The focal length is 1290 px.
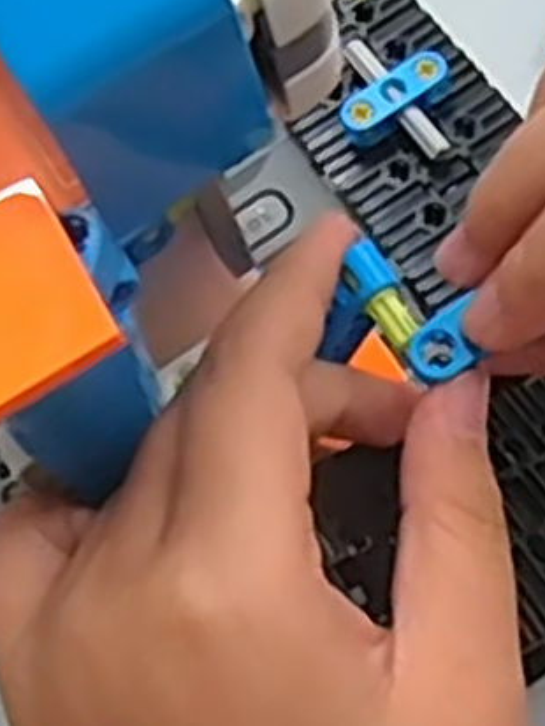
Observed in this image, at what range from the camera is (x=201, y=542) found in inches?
7.71

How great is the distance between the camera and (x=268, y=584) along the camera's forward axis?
0.638 ft

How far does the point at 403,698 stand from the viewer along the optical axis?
0.670 feet

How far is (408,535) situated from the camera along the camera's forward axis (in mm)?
220

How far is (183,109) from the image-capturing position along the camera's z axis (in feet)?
0.595

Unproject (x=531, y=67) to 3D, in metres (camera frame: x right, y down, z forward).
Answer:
(0.079, -0.090, 0.385)

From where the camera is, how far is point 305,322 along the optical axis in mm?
219

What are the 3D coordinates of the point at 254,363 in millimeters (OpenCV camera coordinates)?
(-3, 0, 210)

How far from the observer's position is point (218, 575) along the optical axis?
0.634 ft

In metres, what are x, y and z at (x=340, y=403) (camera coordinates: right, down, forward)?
(0.012, 0.007, 0.237)

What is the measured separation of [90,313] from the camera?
180 millimetres

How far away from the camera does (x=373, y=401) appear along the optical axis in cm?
24.2
